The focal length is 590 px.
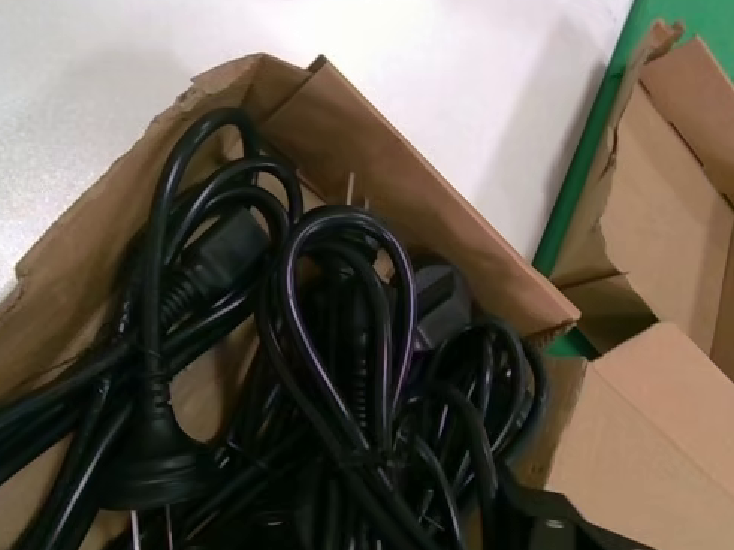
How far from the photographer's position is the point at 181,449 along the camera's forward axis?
18.7cm

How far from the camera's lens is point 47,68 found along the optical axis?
8.92 inches

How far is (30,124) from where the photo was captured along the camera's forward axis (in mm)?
219

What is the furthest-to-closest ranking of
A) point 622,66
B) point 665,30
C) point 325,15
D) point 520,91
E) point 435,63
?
point 622,66, point 665,30, point 520,91, point 435,63, point 325,15

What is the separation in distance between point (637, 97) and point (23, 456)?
18.55 inches

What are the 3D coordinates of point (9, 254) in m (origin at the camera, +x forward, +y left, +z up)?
(0.206, 0.127, 0.007)

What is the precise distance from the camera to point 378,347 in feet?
0.610

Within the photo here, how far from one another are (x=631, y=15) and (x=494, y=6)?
18.6 cm

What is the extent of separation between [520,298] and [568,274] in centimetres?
6.2

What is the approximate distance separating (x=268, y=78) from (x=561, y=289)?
0.204 m

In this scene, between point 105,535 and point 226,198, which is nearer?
point 105,535

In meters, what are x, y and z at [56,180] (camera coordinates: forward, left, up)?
(0.220, 0.118, 0.036)

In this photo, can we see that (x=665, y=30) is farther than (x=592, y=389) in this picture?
Yes

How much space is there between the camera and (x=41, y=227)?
0.214 metres

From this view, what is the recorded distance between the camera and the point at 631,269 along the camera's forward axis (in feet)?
1.346

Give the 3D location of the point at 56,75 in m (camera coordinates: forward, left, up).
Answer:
(0.228, 0.122, 0.079)

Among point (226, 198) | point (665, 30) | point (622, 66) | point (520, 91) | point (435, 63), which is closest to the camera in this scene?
point (226, 198)

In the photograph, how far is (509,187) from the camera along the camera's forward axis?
1.197 feet

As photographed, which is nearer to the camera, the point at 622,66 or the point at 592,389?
the point at 592,389

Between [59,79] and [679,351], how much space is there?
0.320 metres

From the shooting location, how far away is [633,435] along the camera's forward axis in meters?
0.295

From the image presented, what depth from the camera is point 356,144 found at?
0.248 metres

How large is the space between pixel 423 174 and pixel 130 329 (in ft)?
0.431
